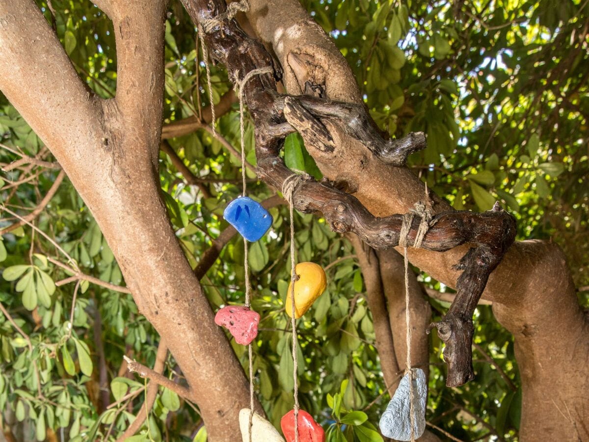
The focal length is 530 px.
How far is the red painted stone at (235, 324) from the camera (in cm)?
61.1
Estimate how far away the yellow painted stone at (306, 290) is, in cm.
60.3
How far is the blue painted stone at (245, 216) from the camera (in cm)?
60.3
